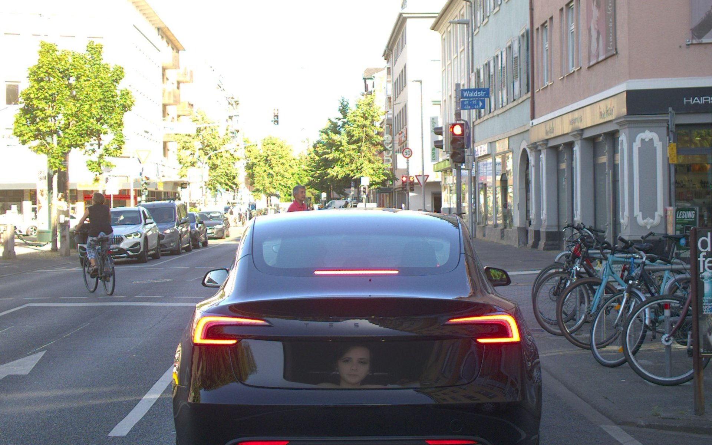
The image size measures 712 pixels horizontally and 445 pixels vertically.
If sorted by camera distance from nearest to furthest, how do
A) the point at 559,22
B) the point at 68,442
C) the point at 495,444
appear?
the point at 495,444 < the point at 68,442 < the point at 559,22

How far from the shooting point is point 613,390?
1009 cm

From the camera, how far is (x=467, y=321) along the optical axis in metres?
5.77

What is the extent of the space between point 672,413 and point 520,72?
3685 cm

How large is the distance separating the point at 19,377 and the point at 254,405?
5936 millimetres

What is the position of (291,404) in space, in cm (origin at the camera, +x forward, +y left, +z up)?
(569, 28, -83)

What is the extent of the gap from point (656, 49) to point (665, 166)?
98.4 inches

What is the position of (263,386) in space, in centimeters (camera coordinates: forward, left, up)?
(570, 40, -75)

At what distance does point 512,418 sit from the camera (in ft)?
19.2

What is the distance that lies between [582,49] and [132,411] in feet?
87.6

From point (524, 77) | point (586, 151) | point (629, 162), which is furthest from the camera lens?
point (524, 77)

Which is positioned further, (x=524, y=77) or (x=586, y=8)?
(x=524, y=77)

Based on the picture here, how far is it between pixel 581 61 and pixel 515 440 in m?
29.4

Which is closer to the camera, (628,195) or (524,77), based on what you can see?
(628,195)

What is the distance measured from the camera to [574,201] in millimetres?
37186

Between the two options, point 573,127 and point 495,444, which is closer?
point 495,444

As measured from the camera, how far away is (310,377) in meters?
5.70

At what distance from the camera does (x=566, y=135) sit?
3555 cm

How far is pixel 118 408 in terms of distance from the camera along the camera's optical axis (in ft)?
30.8

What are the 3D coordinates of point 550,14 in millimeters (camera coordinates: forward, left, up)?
(38273, -5937, 6096)

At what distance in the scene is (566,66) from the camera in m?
35.9

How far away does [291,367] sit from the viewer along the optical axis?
564 centimetres

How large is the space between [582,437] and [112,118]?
154ft
